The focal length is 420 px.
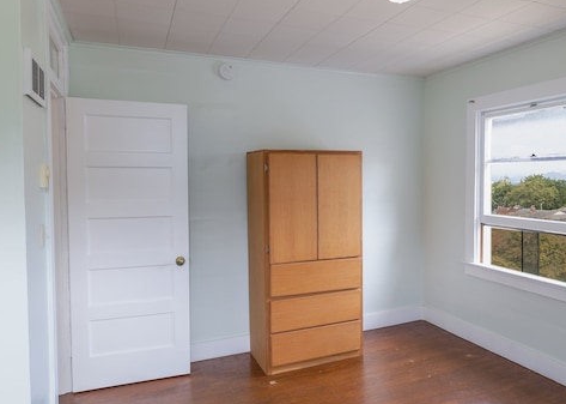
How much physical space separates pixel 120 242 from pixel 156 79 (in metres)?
1.33

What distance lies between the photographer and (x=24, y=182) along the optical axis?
1.81 meters

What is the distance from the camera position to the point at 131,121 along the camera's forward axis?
10.4 ft

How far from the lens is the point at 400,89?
4.27 m

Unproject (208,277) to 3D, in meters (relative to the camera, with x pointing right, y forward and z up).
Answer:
(-0.63, 3.65, -0.65)

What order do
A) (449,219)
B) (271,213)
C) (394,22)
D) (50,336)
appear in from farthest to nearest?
(449,219) > (271,213) > (394,22) > (50,336)

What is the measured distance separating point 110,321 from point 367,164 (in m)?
2.67

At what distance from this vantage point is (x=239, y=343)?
3.75 metres

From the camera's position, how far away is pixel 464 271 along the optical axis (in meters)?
3.86

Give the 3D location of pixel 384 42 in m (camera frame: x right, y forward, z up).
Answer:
(0.79, 3.17, 1.23)

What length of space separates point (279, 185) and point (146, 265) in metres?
1.18

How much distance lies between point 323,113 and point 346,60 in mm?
533

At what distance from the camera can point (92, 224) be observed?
10.3 feet

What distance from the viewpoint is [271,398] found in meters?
2.95

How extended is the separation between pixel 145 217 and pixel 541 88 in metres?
3.16

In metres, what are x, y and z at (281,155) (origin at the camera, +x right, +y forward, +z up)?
(0.00, 3.29, 0.37)

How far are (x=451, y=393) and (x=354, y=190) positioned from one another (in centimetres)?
170

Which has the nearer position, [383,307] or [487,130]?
[487,130]

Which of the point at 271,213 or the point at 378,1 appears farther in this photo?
the point at 271,213

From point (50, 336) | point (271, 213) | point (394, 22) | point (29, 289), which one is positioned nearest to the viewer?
point (29, 289)

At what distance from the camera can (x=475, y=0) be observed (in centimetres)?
236

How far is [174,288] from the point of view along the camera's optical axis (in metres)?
3.32

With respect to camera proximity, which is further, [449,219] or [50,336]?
[449,219]
